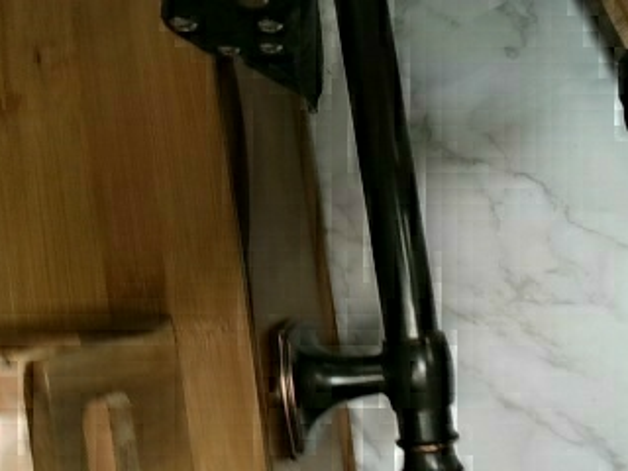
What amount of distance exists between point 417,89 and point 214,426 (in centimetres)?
19.9

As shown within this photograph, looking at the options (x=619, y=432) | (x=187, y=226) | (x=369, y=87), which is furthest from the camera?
(x=619, y=432)

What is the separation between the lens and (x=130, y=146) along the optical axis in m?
0.213

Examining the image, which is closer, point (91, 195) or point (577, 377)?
point (91, 195)

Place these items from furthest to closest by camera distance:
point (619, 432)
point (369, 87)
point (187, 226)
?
point (619, 432) → point (369, 87) → point (187, 226)

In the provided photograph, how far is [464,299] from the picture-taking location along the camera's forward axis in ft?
1.005

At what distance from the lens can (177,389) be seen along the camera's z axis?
0.666ft

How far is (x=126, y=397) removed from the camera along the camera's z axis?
0.177 meters

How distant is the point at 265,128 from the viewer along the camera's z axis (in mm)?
255

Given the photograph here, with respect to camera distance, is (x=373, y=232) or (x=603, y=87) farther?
(x=603, y=87)

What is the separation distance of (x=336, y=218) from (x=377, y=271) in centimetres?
9.0

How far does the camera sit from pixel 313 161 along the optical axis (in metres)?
0.327

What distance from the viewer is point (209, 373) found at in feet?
0.670

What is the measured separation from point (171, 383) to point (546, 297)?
188 millimetres

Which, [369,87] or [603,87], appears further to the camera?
[603,87]

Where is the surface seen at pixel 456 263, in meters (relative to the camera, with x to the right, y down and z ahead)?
(0.073, 0.015, 0.308)

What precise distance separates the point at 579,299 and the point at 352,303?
0.114 meters

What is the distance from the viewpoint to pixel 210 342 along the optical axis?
0.204 metres

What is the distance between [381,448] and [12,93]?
0.234m

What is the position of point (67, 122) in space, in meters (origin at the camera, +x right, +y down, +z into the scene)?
(-0.087, -0.040, 0.219)

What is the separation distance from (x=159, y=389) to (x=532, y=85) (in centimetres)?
22.7

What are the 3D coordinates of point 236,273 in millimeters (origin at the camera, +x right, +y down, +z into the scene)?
(-26, 13, 202)

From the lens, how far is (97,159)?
216mm
